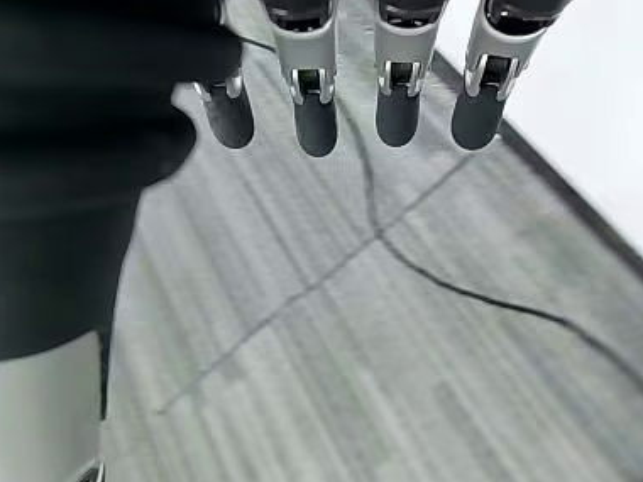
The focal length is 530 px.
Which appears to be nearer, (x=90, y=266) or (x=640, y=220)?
(x=90, y=266)

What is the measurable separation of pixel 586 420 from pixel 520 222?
232 mm

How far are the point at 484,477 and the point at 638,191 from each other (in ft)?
1.086

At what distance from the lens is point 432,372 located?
2.107 feet

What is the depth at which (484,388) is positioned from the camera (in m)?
0.609

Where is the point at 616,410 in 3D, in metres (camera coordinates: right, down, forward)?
(0.297, 0.171, 0.545)

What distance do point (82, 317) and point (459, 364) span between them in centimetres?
61.5

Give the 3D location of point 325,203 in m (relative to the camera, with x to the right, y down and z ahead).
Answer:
(0.007, -0.055, 0.800)

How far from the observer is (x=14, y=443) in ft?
0.207

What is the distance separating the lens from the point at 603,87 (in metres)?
0.437

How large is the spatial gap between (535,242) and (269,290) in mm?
372

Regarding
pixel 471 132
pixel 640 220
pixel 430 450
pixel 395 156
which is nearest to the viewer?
pixel 471 132

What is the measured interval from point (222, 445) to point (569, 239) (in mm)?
532

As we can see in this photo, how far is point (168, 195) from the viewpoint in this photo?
981mm

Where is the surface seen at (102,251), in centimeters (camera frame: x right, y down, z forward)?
(-2.5, 0.1, 6.0)

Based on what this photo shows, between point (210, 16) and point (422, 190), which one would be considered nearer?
point (210, 16)

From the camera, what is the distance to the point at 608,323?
0.573 m

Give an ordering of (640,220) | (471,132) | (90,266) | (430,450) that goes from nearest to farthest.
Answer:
(90,266), (471,132), (640,220), (430,450)

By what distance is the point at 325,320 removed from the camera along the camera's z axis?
73.5 centimetres

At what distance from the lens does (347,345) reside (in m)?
0.706

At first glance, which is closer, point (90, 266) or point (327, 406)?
point (90, 266)

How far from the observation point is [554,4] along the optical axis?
0.103 meters

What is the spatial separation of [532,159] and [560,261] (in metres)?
0.135
